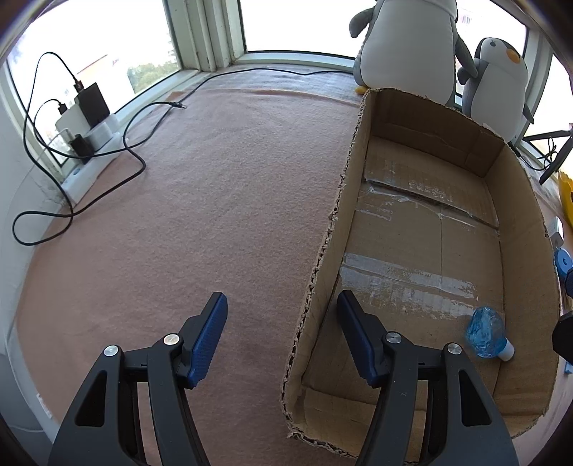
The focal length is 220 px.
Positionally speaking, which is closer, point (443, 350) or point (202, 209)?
point (443, 350)

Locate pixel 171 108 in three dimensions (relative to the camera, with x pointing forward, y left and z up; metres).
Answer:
(0.295, 0.188, 0.223)

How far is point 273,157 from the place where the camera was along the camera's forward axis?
201 mm

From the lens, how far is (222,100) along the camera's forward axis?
284mm

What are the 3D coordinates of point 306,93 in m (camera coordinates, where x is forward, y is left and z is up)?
(0.270, -0.035, 0.214)

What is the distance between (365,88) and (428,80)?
0.108 m

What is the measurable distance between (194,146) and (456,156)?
0.978 ft

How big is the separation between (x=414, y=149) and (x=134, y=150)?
13.94 inches

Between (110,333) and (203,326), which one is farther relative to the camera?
(110,333)

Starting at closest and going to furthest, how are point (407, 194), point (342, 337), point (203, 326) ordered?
point (203, 326) < point (342, 337) < point (407, 194)

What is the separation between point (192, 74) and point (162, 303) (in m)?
0.497

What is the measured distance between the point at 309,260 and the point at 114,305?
15.9 cm

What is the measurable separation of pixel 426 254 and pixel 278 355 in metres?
0.123

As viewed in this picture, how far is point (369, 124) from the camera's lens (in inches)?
6.93

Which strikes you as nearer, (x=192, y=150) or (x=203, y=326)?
(x=203, y=326)

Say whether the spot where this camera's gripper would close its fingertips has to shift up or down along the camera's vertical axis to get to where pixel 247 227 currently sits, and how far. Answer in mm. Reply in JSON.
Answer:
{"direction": "up", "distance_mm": 43}

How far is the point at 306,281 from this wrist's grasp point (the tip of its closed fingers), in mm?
20

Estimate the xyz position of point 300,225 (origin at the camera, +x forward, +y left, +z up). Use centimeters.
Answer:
(16.1, -1.4, 1.0)

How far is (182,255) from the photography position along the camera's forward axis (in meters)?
0.154

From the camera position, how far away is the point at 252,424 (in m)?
0.094

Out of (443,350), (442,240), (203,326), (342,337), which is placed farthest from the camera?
(442,240)

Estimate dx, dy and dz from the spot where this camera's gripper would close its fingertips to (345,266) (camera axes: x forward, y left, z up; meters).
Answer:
(0.008, -0.041, 0.018)

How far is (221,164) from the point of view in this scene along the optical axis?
7.93 inches

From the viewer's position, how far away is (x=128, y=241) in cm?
16.4

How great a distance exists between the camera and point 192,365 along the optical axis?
0.217 feet

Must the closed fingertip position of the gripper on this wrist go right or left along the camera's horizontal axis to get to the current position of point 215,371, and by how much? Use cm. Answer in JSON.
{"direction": "left", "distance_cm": 4.0}

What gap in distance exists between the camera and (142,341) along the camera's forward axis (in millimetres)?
120
